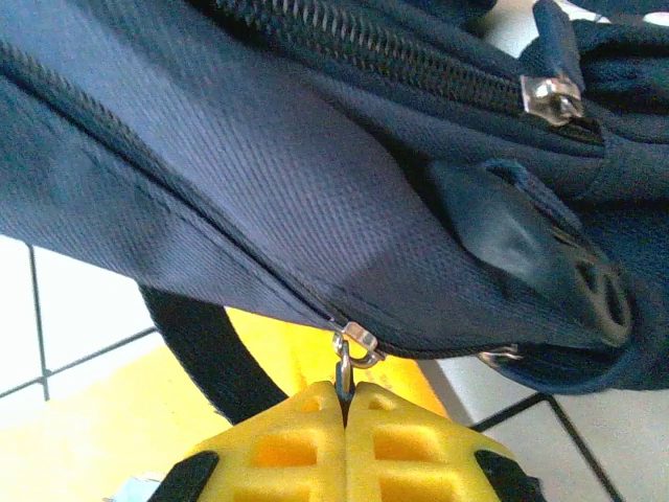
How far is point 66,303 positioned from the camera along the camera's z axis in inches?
8.08

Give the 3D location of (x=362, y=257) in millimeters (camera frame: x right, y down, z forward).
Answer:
(5, 0, 76)

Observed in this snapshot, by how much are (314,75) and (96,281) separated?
7.17 inches

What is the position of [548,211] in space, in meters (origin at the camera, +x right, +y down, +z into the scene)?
(0.043, -0.009, 0.083)

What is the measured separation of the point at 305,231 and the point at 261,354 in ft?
0.353

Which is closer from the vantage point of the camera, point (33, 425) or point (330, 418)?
point (330, 418)

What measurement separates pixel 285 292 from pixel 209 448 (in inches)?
1.26

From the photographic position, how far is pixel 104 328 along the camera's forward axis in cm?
19.8

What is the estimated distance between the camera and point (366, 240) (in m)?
0.075

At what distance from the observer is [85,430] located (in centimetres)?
17.6

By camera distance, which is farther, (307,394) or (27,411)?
(27,411)

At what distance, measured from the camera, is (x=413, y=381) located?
0.164 metres

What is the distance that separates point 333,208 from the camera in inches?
2.88

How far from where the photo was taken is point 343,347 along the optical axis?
0.286 feet

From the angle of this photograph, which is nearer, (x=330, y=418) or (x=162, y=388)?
(x=330, y=418)

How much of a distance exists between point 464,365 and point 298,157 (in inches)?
5.45

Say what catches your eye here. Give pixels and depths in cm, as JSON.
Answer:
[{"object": "bag", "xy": [262, 157], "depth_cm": 7.1}]

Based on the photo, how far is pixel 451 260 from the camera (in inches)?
3.04
